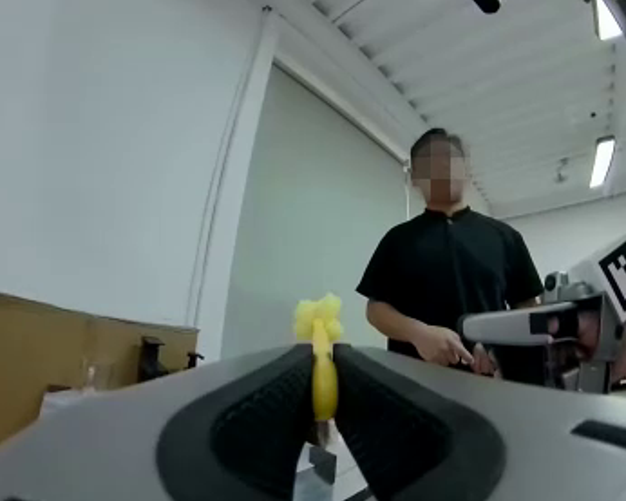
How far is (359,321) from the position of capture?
181.6cm

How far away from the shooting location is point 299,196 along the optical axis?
5.164 feet

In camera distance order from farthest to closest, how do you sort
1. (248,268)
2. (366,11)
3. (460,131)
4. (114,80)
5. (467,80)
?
(460,131) > (467,80) > (366,11) > (248,268) > (114,80)

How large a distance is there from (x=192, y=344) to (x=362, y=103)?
2033 mm

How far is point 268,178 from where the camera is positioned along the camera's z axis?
56.22 inches

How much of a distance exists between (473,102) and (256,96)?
6.925ft

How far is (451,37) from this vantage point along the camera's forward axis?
1491 millimetres

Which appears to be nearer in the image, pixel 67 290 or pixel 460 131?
pixel 67 290

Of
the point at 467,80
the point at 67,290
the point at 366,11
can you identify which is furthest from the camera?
the point at 467,80

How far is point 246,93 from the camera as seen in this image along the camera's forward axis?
1094 mm

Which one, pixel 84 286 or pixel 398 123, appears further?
pixel 398 123

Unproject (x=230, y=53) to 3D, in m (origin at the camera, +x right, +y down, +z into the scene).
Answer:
(-0.401, -0.931, 1.072)

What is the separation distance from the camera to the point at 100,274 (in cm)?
68.1

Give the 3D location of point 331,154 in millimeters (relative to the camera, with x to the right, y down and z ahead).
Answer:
(134, -673, 1834)

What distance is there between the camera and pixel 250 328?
4.132ft

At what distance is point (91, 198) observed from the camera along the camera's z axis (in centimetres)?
67.3

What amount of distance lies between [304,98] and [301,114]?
0.158m

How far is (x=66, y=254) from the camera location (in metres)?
0.615

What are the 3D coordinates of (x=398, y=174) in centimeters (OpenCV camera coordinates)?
(84.3, -73.3, 252.2)

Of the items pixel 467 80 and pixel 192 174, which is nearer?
pixel 192 174

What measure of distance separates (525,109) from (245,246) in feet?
9.211

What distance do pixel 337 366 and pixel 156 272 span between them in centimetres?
85.8

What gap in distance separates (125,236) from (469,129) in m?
3.079
